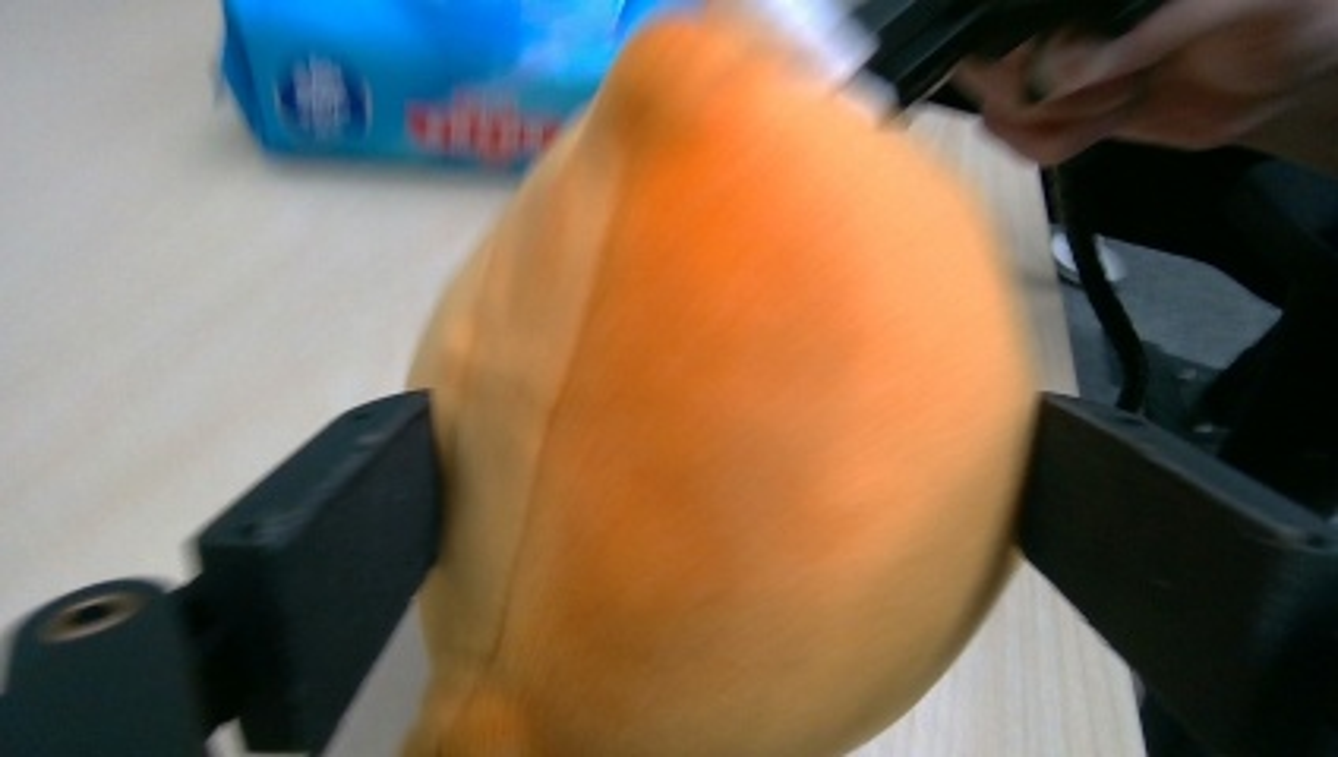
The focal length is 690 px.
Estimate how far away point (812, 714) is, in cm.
7.3
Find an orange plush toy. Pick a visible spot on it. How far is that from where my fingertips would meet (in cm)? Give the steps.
Where the fingertips would meet: pixel (727, 424), depth ≈ 11.4 cm
Orange plush toy: pixel (721, 367), depth ≈ 7.1 cm
Forward = object depth - fingertip depth = 7.1 - 11.4 = -4.3 cm
Right of the fingertips ≈ -0.4 cm
Down from the fingertips ≈ -0.9 cm
Total distance = √(forward² + right² + down²) = √((-4.3)² + (-0.4)² + (-0.9)²) = 4.4 cm
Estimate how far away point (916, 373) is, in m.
0.075
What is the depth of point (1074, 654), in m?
0.177
